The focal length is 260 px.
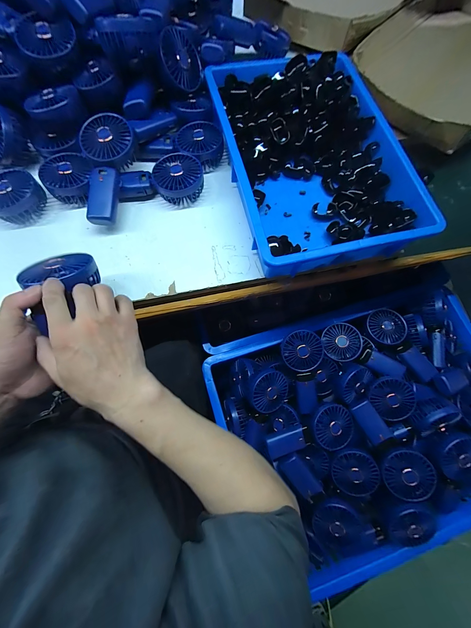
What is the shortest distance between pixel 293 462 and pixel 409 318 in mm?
444

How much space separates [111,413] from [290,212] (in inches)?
16.77

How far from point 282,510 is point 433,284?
66.1 centimetres

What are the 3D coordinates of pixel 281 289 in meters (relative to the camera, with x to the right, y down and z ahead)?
(0.082, -0.043, 0.453)

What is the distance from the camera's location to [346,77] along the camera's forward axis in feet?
1.605

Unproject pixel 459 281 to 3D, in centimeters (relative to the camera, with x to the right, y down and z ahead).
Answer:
(131.8, -19.4, 150.3)

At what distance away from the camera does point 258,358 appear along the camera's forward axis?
63.2cm

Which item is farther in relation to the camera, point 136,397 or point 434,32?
point 434,32

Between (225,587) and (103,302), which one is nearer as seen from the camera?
(225,587)

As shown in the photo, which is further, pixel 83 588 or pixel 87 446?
pixel 87 446

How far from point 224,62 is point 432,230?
19.52 inches

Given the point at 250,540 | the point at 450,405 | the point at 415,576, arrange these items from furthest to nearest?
the point at 415,576, the point at 450,405, the point at 250,540

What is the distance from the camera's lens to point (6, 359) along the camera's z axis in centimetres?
25.7

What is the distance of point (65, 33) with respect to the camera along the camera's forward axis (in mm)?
409

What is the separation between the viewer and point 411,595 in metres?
0.545

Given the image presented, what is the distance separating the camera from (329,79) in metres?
0.473

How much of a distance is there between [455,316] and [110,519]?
2.695 feet

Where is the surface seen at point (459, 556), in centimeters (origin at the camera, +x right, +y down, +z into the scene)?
(49.8, 53.9, 56.7)

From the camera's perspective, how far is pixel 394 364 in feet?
1.865

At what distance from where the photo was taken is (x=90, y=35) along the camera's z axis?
1.380 feet

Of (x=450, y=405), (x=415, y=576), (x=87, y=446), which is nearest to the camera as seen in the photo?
(x=87, y=446)

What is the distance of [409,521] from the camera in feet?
1.524

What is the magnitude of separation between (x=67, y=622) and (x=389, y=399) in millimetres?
557
